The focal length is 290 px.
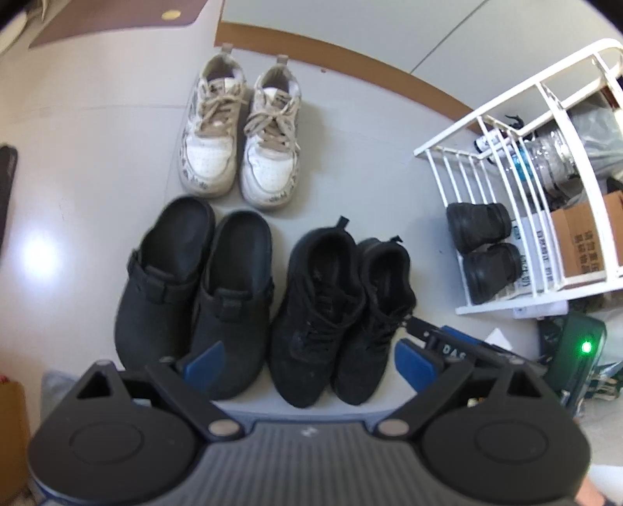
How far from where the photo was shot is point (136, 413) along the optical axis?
60 mm

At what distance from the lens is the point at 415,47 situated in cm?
50.4

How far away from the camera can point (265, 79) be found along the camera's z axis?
0.453 m

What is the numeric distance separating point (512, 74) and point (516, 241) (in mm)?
490

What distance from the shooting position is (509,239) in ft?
2.235

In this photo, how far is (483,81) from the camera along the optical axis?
561mm

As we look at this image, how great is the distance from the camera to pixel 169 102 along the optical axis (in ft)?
1.537

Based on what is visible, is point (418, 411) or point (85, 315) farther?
point (85, 315)

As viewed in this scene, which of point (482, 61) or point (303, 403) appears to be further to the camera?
point (482, 61)

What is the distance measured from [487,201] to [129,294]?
36.44 inches

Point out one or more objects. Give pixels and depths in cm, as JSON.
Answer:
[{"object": "black clogs", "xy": [159, 318], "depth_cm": 34.3}]

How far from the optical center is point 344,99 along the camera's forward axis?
620 millimetres

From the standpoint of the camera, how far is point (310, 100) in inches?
23.00

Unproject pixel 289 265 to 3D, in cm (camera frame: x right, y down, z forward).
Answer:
(-3.4, -1.4, 48.5)

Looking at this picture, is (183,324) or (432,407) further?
(183,324)

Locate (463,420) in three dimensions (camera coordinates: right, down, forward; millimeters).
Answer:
(40, 38, 60)

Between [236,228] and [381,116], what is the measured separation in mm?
497

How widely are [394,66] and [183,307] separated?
0.741 m
